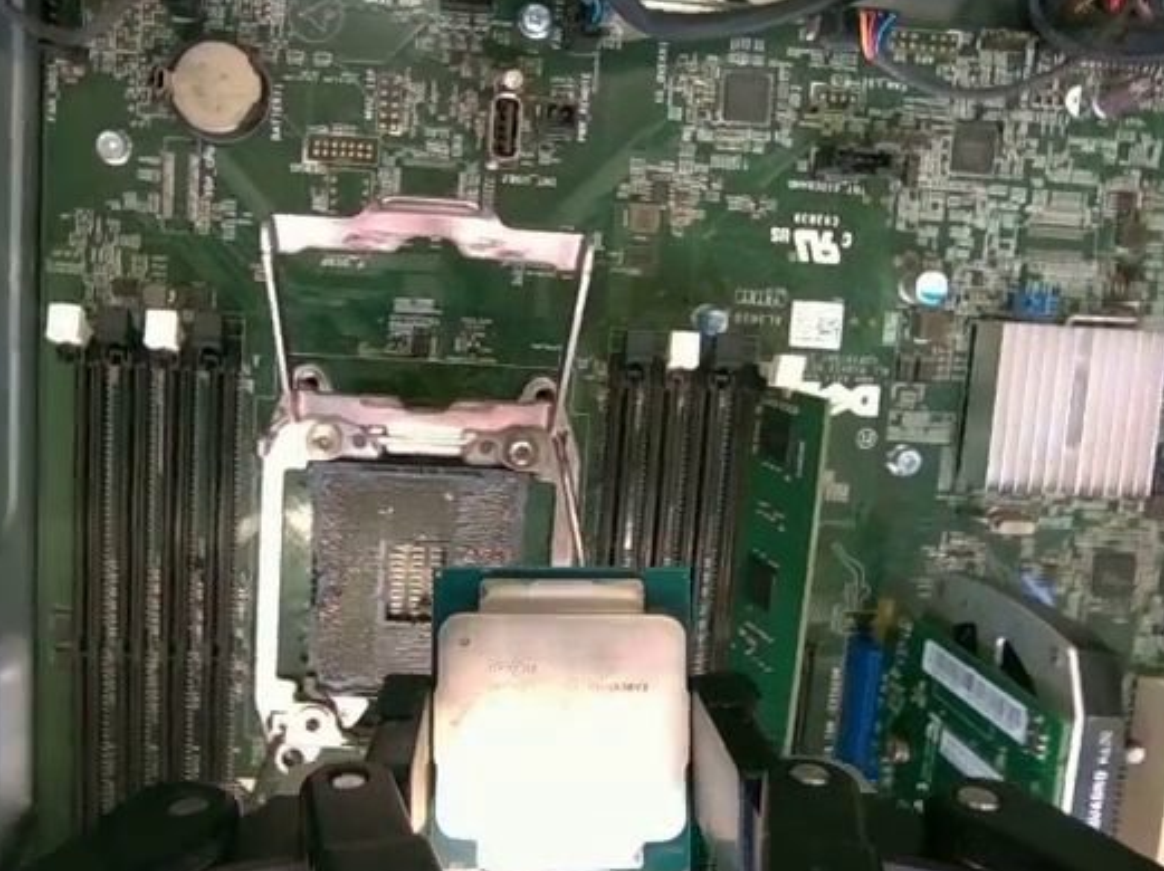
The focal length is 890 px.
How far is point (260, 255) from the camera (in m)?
0.21
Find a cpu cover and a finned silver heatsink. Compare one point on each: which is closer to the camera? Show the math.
Cpu cover: at (414, 226), depth ≈ 16.3 cm
Finned silver heatsink: at (1069, 405), depth ≈ 21.2 cm
Compare the depths: 16.3 < 21.2
Closer: cpu cover
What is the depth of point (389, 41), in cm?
20.4
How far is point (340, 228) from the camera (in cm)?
16.1
